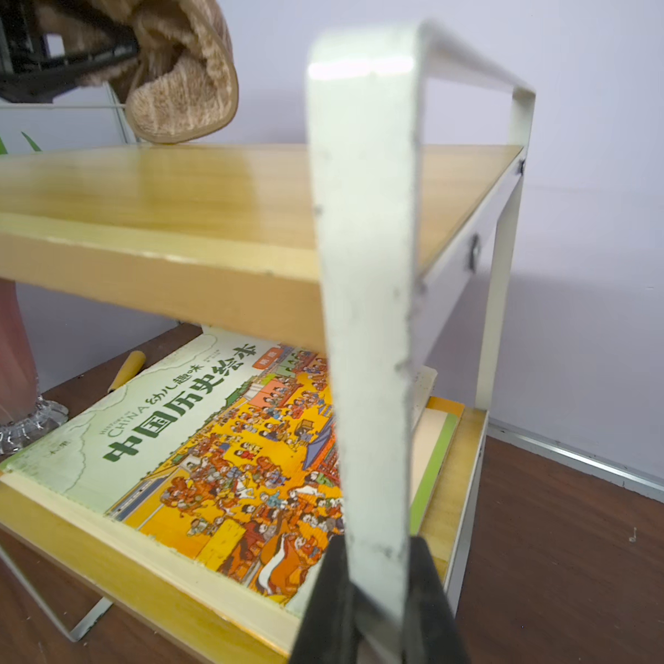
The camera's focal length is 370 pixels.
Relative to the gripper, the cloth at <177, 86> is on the left.
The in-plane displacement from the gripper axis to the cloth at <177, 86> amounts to 14.6 cm left and 11.8 cm up.
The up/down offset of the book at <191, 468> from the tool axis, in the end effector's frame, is 9.4 cm down.
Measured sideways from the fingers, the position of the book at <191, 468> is 10.6 cm left.
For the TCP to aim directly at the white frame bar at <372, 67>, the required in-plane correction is 0.2 cm right and 9.4 cm up.
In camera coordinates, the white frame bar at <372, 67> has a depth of 4.1 cm.
